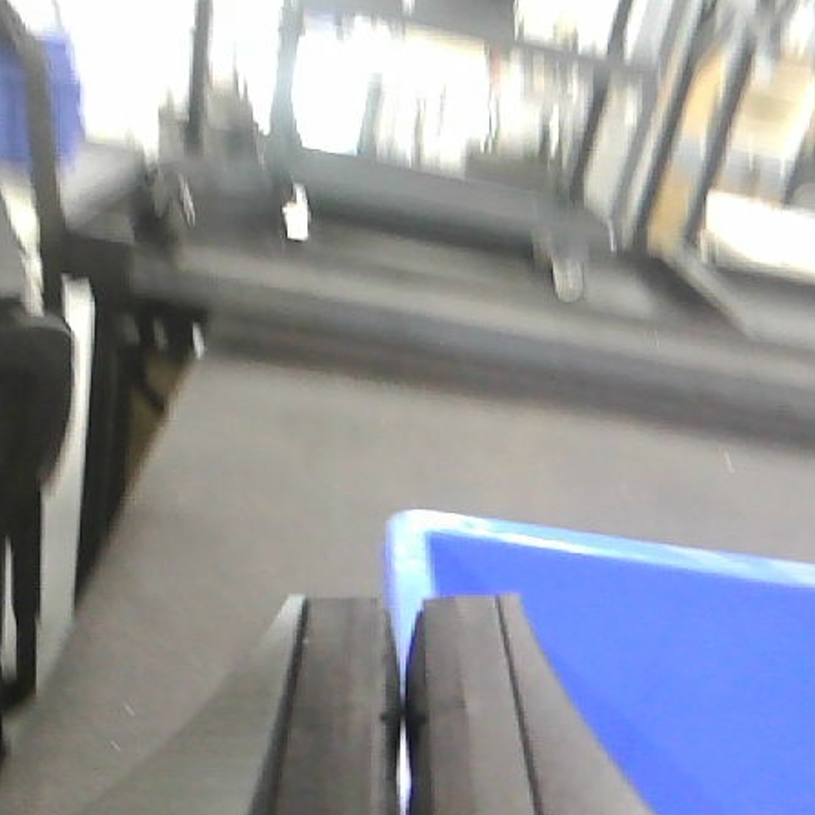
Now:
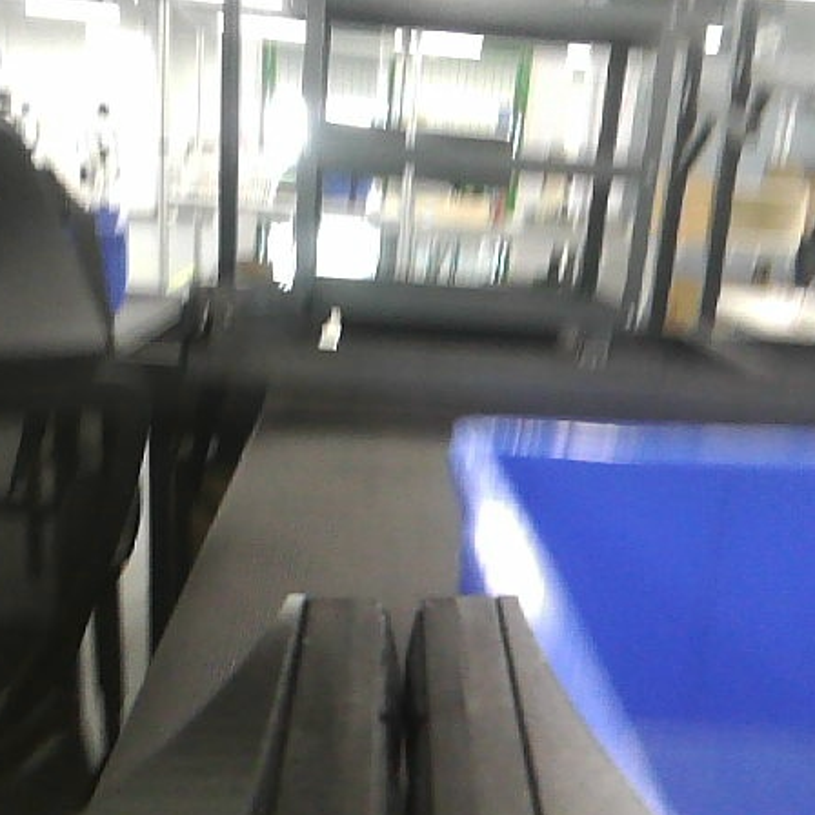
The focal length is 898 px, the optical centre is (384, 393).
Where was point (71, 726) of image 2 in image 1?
out of view
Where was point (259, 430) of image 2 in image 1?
[203, 356]
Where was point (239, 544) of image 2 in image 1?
[166, 508]
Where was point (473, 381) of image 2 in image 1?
[439, 322]
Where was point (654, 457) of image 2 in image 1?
[611, 553]
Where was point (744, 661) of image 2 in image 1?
[672, 751]
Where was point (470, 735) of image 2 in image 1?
on the gripper
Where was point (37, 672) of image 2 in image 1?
out of view
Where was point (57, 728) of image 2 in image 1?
out of view
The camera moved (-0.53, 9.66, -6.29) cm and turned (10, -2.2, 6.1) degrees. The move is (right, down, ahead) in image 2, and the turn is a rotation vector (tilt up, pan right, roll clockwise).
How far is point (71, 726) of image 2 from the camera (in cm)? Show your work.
In image 1: out of view, so can't triangulate
Depth by eye ≈ 84.1 cm
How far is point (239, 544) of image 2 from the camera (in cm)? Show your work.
In image 1: (166, 508)
Lens distortion: small
With the camera's turn undone = (166, 508) rotated by (-10, 2.2, -6.1) degrees = (216, 693)
Shift in y = 693 - 544 = 149 px
Pixels from centre = 693 - 393 = 300 px
Depth = (focal length * move down - pixels from centre * move ahead) / shift = (898 * 9.66 - 300 * (-6.29)) / 149 = (8674.68 - (-1887)) / 149 = 10561.68 / 149 = 70.9 cm
